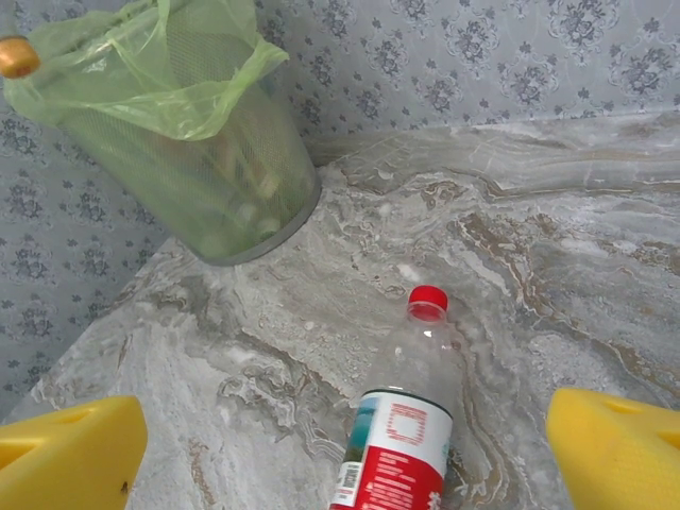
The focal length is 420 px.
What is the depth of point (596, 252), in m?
0.351
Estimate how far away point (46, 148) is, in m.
0.580
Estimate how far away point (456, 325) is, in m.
0.357
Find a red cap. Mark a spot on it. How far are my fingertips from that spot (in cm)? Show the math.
Where the fingertips would meet: at (346, 412), depth ≈ 9.3 cm
Red cap: at (430, 294), depth ≈ 33.9 cm
Forward = object depth − fingertip depth = 33.9 − 9.3 = 24.6 cm
Right of the fingertips ≈ 7.2 cm
Down from the fingertips ≈ -0.3 cm
Straight-line distance = √(forward² + right² + down²) = √(24.6² + 7.2² + (-0.3)²) = 25.6 cm
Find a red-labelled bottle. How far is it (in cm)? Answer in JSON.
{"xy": [393, 470], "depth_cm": 24.1}
